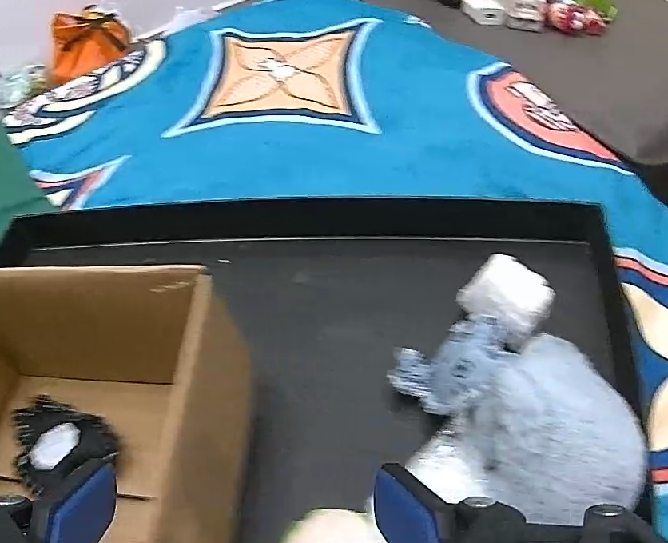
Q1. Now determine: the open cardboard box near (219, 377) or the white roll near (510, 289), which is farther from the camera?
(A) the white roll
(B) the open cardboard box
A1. (A) the white roll

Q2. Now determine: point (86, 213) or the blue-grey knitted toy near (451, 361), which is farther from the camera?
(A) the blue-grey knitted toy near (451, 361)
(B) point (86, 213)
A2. (B) point (86, 213)

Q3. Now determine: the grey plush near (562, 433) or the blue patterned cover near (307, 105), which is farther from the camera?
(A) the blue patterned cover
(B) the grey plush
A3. (A) the blue patterned cover

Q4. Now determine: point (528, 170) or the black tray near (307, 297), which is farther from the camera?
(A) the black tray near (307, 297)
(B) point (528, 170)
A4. (B) point (528, 170)

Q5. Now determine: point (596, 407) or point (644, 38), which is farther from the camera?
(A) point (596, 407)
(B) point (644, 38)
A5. (B) point (644, 38)

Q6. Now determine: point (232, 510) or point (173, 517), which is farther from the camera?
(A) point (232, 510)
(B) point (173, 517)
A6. (A) point (232, 510)

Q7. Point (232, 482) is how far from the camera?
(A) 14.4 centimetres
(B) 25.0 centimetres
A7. (B) 25.0 centimetres

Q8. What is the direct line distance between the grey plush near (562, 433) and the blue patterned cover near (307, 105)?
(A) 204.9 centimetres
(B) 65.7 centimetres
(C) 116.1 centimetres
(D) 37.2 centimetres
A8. (D) 37.2 centimetres

